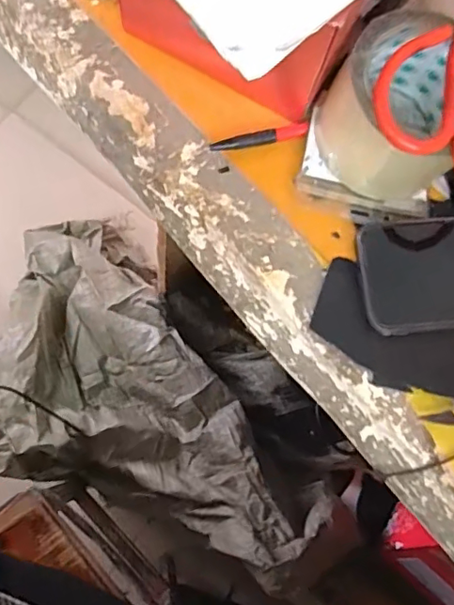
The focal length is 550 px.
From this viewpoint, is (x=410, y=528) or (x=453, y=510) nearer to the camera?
(x=453, y=510)

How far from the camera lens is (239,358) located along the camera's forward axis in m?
0.871

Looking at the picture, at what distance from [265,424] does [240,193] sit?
0.509 metres

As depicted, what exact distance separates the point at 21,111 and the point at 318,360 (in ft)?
3.583

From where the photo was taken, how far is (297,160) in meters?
0.406

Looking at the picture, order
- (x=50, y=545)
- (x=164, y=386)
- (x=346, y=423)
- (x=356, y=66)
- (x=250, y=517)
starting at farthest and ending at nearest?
(x=164, y=386) → (x=250, y=517) → (x=50, y=545) → (x=346, y=423) → (x=356, y=66)

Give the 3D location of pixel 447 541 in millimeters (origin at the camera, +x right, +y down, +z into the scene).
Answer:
(151, 166, 377)

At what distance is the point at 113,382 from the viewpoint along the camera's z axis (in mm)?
822

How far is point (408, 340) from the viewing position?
0.395 meters

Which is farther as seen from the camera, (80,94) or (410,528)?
(410,528)

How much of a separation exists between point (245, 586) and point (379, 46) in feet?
2.910

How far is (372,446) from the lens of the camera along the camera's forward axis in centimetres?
38.4

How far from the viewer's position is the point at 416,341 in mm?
397

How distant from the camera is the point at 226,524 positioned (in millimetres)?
704

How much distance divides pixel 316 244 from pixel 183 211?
0.098 meters

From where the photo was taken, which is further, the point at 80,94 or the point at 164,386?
the point at 164,386

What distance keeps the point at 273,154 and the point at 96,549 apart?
1.229 ft

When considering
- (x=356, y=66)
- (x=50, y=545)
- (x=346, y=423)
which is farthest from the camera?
(x=50, y=545)

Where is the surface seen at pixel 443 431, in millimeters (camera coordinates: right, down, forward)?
(140, 86, 364)

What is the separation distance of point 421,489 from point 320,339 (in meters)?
0.122

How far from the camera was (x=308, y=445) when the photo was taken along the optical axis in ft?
2.689

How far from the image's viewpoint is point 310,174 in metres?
0.402

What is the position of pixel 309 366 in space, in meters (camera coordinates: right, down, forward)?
(0.058, 0.047, 0.390)
